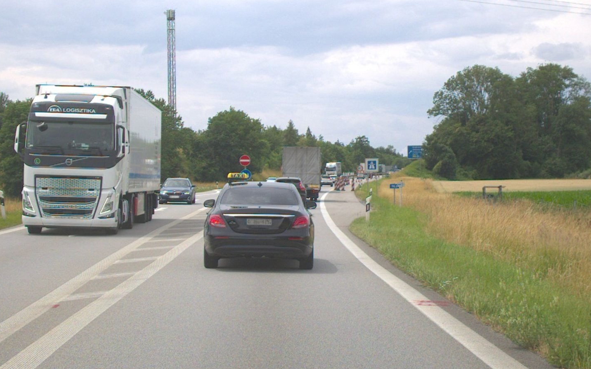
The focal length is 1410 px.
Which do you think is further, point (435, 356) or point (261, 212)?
point (261, 212)

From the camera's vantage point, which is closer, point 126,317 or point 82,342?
point 82,342

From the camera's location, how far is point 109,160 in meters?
37.3

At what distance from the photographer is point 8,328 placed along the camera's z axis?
13735 millimetres

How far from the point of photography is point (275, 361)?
37.3ft

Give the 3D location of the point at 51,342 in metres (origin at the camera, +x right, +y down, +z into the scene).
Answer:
(-2.18, 1.40, 12.57)

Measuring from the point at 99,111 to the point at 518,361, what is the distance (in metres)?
26.9

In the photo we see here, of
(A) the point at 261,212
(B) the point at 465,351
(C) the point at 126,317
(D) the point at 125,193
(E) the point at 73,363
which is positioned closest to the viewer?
(E) the point at 73,363

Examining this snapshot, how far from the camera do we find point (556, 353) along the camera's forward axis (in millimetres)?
11999

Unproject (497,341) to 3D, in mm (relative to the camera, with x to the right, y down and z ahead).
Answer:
(1858, 1441, 13045)

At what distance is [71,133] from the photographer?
127 feet

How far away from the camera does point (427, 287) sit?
19.4 m

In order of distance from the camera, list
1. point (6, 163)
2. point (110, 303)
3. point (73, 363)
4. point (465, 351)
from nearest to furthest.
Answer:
point (73, 363) < point (465, 351) < point (110, 303) < point (6, 163)

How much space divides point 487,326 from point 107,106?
24479mm

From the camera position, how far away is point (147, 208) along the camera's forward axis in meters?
42.0

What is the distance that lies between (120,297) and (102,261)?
7.21 metres

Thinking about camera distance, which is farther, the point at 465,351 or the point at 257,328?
the point at 257,328

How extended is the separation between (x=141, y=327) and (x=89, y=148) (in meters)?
23.9

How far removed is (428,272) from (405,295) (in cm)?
384

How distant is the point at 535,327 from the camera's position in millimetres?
12959

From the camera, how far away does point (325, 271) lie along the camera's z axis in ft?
73.4

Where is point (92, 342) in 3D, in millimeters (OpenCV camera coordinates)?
(-1821, 1409, 12626)

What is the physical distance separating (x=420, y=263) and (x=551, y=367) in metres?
11.6
